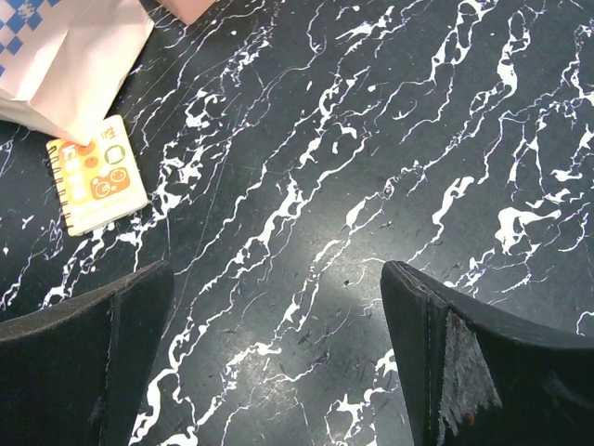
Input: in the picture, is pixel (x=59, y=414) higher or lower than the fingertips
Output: lower
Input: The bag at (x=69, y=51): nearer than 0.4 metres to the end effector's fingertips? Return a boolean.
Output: true
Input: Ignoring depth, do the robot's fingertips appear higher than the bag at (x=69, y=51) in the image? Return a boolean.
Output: false
